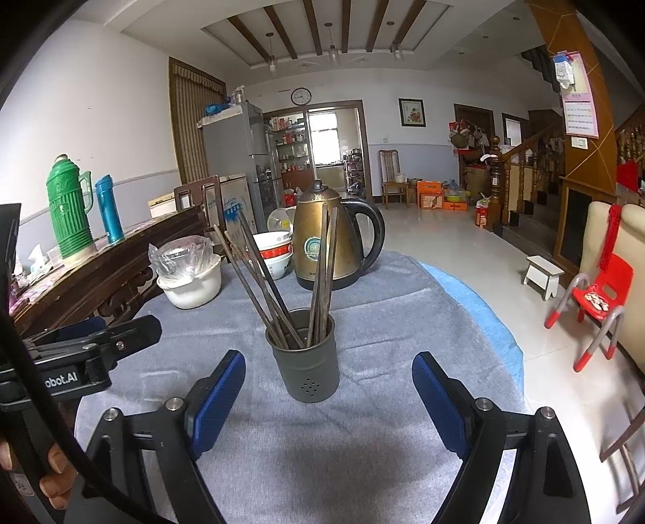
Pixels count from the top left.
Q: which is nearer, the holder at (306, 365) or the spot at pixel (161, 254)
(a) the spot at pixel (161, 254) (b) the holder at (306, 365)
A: (b) the holder at (306, 365)
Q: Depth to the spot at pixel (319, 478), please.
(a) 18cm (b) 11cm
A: (a) 18cm
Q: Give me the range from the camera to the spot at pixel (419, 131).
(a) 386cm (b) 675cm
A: (a) 386cm
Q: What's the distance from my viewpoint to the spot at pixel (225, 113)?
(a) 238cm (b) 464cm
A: (a) 238cm
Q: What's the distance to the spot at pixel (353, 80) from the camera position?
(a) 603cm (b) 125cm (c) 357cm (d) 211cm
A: (c) 357cm
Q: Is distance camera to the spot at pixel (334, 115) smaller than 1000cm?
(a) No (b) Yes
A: (b) Yes
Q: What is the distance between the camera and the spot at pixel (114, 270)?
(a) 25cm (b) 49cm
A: (b) 49cm
